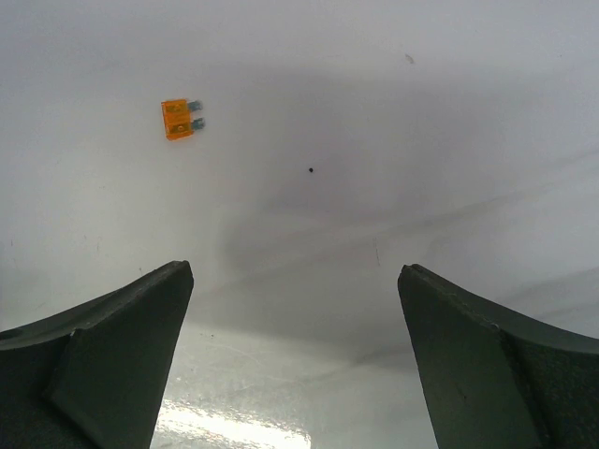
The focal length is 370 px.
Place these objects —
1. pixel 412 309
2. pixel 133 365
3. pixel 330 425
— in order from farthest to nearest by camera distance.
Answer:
pixel 330 425, pixel 412 309, pixel 133 365

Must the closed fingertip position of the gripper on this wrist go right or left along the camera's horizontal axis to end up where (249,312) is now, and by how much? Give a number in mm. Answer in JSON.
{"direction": "left", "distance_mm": 19}

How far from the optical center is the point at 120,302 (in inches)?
3.92

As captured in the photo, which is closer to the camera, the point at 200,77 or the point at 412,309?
the point at 412,309

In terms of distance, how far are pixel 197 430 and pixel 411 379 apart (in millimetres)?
102

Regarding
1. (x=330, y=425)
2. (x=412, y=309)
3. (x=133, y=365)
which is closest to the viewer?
(x=133, y=365)

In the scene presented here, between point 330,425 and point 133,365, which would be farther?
point 330,425

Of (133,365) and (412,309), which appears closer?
(133,365)

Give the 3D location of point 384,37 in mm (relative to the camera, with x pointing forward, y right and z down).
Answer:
(176, 39, -91)

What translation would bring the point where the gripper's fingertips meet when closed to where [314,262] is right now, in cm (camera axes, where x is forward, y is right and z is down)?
(2.3, 1.1, -0.1)

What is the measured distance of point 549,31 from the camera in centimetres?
17.0

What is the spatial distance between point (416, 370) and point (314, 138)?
0.117 m

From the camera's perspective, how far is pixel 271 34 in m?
0.181

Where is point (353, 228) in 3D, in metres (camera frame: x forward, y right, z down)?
(0.172, 0.024, 0.001)

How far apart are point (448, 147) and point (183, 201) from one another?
0.422 feet

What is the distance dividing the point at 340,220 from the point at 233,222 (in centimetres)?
5.1

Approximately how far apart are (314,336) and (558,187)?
0.130m

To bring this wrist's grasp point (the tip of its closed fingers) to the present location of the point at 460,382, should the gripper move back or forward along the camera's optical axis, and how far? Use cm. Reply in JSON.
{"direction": "back", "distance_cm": 5.7}

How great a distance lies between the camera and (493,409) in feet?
0.246

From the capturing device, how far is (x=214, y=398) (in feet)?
0.563

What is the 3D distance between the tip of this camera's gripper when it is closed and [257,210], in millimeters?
40

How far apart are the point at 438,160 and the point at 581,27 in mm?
90

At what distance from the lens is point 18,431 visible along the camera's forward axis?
0.216ft

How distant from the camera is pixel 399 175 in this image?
17.1 cm

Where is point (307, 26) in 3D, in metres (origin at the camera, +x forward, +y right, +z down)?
(0.179, 0.003, -0.098)

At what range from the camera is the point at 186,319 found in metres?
0.175

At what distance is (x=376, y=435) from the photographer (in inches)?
6.47
